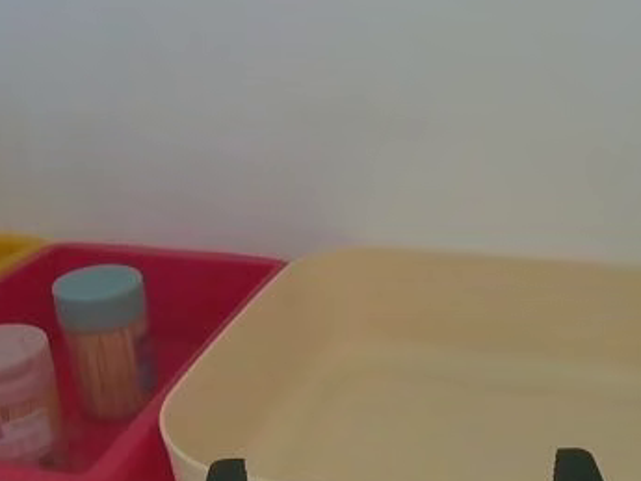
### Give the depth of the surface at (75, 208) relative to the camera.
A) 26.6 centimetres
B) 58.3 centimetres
B

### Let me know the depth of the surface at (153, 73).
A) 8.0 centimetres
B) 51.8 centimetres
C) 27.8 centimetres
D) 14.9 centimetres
B

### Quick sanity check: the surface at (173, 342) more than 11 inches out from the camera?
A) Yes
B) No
A

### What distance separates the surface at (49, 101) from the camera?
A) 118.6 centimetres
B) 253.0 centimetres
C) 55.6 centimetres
C

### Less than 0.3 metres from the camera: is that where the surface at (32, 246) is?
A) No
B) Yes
A

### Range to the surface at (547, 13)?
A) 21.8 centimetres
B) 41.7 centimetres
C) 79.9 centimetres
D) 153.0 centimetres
B

